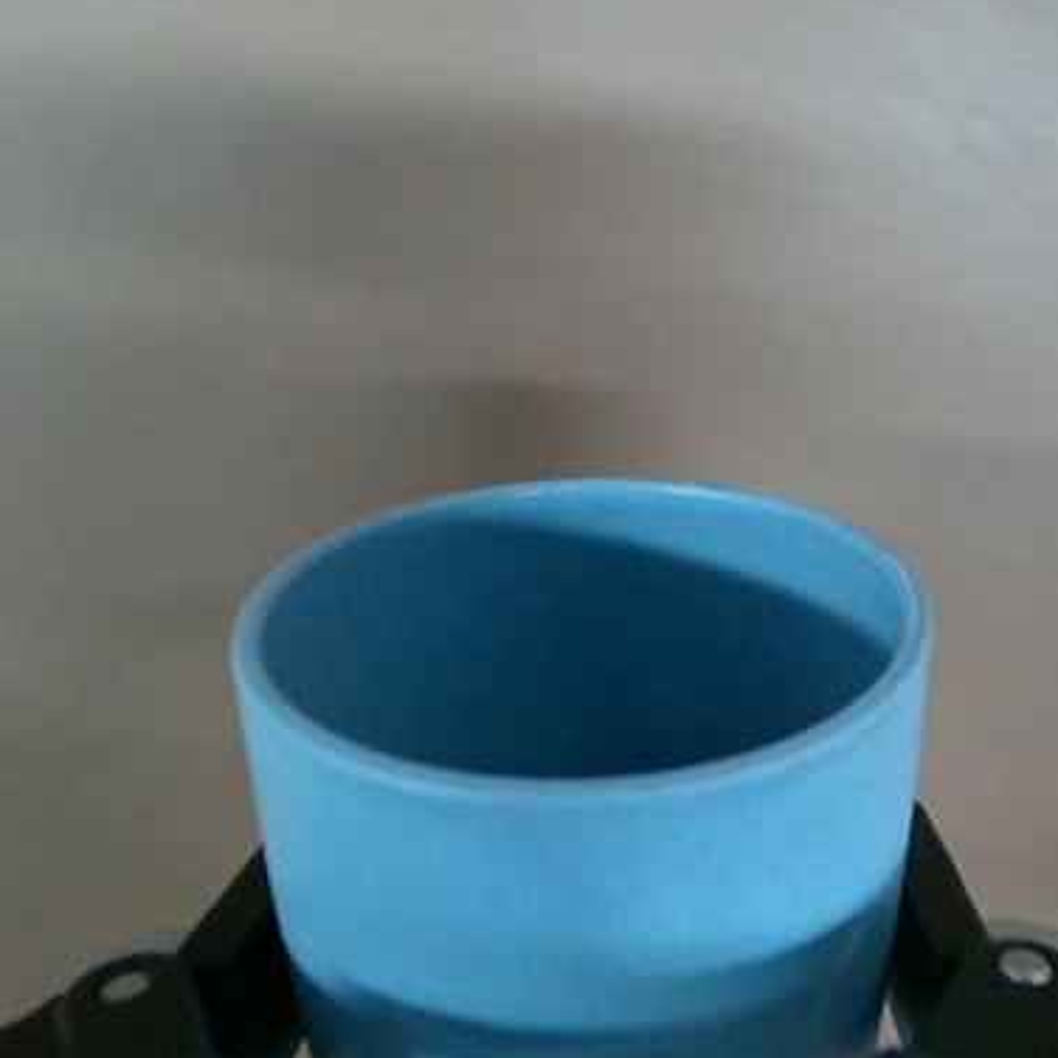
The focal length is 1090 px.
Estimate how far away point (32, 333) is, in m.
0.234
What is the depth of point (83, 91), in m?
0.221
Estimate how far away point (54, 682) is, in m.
0.255
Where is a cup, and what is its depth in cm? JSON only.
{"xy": [589, 730], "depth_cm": 16.4}
